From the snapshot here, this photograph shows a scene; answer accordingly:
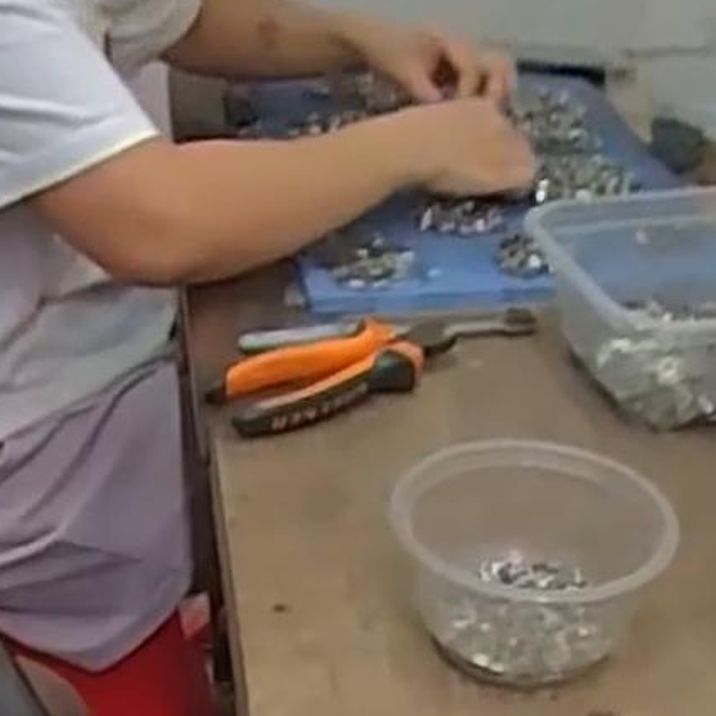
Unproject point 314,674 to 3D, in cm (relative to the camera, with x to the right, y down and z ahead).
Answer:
(-1.8, 13.1, 53.8)

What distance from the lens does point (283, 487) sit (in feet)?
2.188

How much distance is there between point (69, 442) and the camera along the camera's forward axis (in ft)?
3.058

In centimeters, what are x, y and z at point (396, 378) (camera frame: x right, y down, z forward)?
(2.2, 1.1, 73.3)

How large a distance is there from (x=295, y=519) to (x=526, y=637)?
5.85 inches

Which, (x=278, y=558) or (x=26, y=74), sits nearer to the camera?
(x=278, y=558)

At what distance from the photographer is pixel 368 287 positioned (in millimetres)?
830

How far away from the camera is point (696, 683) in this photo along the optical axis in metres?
0.530

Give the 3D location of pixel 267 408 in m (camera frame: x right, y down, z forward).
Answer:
(-0.048, 0.027, 0.692)

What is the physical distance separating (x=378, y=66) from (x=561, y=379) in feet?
1.284

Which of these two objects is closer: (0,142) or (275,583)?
(275,583)

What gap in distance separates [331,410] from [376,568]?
0.150 m

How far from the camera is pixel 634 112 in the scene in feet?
3.723

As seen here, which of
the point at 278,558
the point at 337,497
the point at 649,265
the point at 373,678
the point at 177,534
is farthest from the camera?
the point at 177,534

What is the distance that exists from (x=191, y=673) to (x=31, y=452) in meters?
0.732

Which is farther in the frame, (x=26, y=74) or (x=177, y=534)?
(x=177, y=534)

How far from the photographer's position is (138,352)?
100.2 centimetres

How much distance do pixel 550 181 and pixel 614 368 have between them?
0.871ft

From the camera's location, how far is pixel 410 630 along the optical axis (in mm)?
554

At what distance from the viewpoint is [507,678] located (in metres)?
0.526

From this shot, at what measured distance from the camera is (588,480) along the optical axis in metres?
0.580

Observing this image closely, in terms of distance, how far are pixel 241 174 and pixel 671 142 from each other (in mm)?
359

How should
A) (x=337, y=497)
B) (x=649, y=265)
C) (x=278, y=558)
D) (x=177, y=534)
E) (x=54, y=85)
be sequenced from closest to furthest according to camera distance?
(x=278, y=558)
(x=337, y=497)
(x=54, y=85)
(x=649, y=265)
(x=177, y=534)
